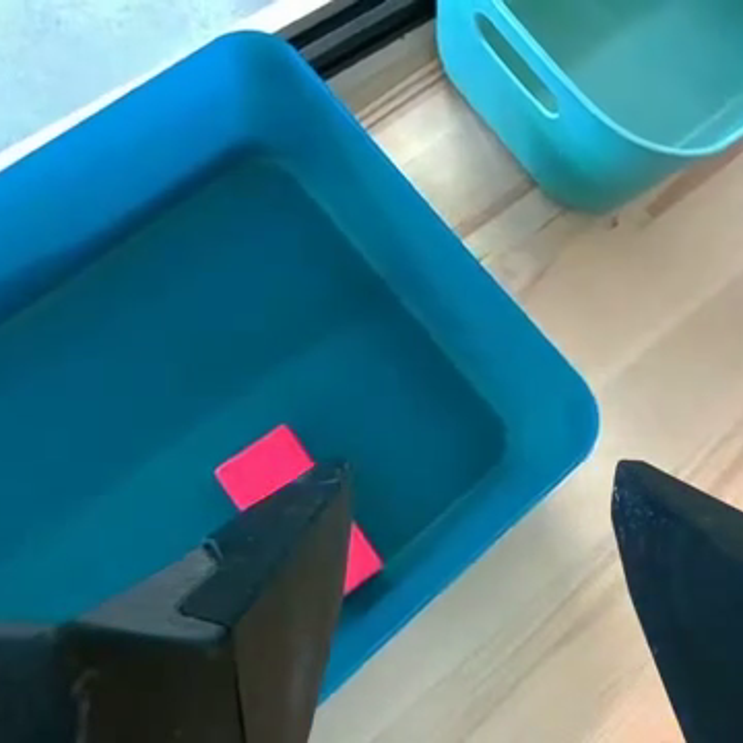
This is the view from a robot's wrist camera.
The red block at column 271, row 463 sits 0.140 m from the gripper's fingertips.
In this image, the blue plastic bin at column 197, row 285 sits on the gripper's left.
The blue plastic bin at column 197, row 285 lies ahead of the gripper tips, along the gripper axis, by 0.170 m.
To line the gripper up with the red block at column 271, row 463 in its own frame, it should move 0.067 m to the left and 0.052 m down.
